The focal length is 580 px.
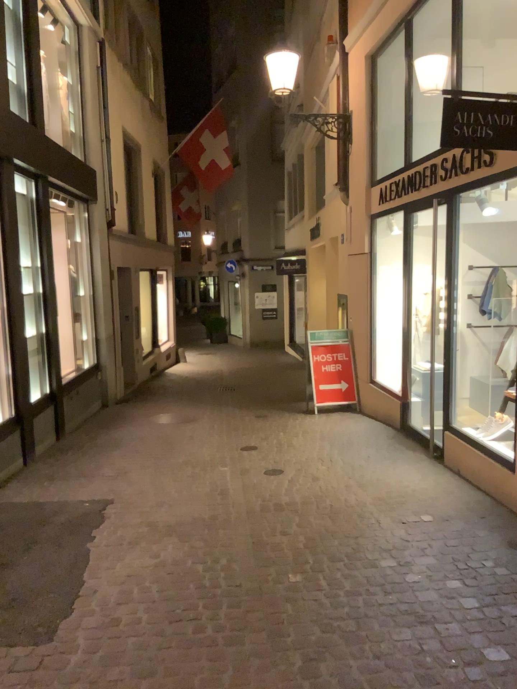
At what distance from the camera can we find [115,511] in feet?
14.3

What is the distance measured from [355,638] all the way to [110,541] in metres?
1.83

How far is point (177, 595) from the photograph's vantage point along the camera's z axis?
122 inches

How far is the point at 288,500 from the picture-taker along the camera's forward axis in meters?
4.53

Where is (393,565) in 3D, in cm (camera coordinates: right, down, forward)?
(79, 134, 336)

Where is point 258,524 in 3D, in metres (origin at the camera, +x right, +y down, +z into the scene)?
(0.01, 1.33, 4.06)

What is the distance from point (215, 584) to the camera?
321 centimetres

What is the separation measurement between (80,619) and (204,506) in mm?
1632

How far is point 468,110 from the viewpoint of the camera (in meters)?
3.50

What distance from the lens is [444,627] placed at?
8.93ft

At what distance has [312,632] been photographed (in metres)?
2.73

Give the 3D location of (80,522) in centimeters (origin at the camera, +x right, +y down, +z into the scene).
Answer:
(-128, 134, 416)

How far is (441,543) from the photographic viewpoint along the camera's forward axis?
3.62 m

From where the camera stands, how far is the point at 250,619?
2.86 metres
